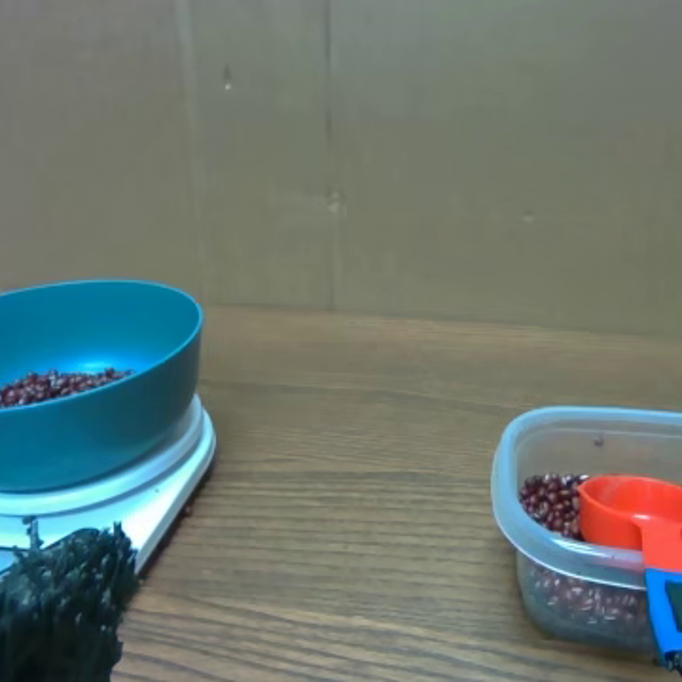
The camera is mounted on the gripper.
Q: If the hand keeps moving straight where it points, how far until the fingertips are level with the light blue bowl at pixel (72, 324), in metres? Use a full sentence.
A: Looking down the gripper's axis, the fingertips are behind the light blue bowl at pixel (72, 324) by 0.313 m.
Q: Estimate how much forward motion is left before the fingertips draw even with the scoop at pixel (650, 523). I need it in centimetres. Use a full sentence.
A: Along the gripper's pointing direction, the scoop at pixel (650, 523) lies ahead of the fingertips by 14.0 cm.
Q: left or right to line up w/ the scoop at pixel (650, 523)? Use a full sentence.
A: The side of the gripper that the scoop at pixel (650, 523) is on is the right.
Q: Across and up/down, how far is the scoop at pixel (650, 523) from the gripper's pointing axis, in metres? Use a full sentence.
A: The alignment correction needed for the scoop at pixel (650, 523) in the gripper frame is 0.095 m to the right and 0.114 m down.
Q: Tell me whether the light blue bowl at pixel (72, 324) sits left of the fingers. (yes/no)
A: Yes
